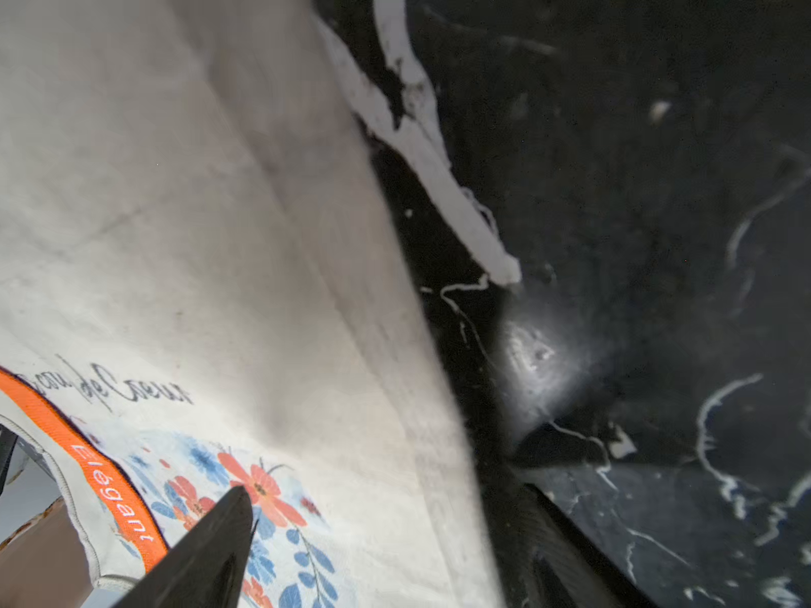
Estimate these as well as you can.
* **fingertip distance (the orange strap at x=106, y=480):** 9 inches.
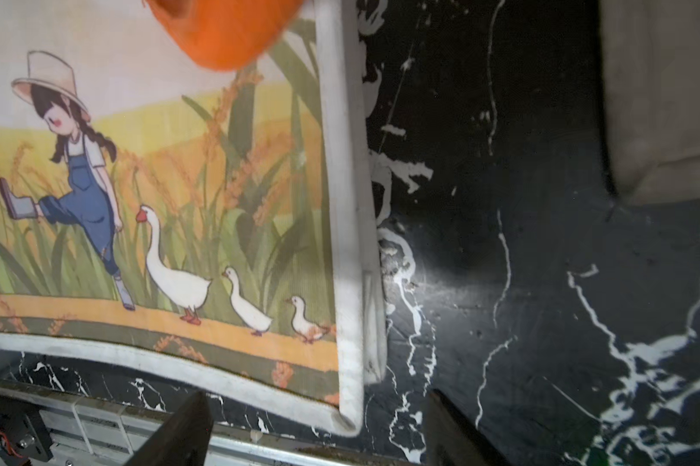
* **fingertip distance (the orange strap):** 5 inches.
